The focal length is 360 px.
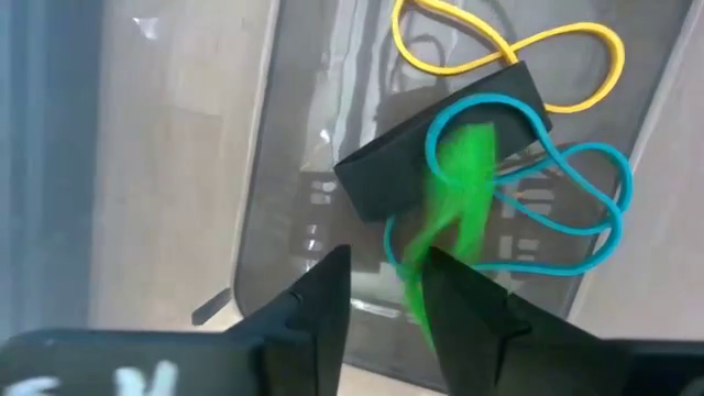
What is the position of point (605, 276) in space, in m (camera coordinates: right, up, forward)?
(0.084, -0.025, 0.118)

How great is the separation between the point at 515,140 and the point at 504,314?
5.2 centimetres

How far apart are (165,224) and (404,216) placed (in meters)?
0.10

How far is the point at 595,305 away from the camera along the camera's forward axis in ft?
0.40

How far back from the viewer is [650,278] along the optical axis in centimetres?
11.6

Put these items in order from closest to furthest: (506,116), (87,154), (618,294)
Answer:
(506,116) < (618,294) < (87,154)

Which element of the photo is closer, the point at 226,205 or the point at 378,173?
the point at 378,173

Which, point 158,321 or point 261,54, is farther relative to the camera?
point 158,321

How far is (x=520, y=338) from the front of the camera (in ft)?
0.21

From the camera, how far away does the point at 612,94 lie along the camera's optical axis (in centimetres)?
10.8

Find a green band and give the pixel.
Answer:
[457, 188]

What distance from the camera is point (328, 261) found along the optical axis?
0.09m

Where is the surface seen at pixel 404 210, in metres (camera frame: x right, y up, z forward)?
(0.015, -0.003, 0.110)

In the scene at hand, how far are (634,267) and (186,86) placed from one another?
0.549ft

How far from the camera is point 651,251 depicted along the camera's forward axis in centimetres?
11.5

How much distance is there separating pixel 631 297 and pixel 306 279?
0.365 feet

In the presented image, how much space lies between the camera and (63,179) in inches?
5.62

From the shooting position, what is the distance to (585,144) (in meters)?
0.11
